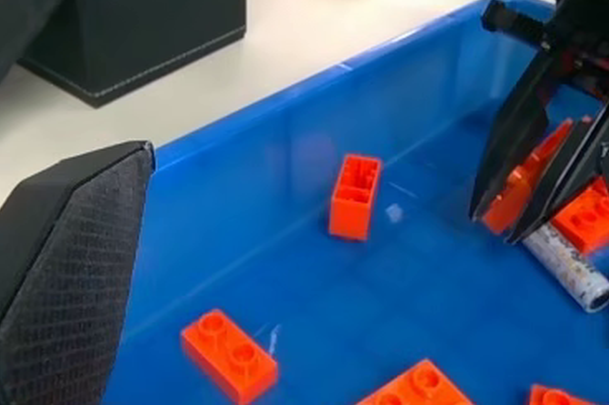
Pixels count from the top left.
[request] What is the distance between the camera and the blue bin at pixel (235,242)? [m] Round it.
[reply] Around 0.25 meters
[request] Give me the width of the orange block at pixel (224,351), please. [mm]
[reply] Around 17 millimeters
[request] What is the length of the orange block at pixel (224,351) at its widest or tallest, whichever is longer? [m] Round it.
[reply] Around 0.03 meters
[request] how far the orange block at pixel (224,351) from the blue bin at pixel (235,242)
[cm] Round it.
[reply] Around 5 centimeters
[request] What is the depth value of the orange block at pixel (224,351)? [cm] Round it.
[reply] Around 21 centimeters
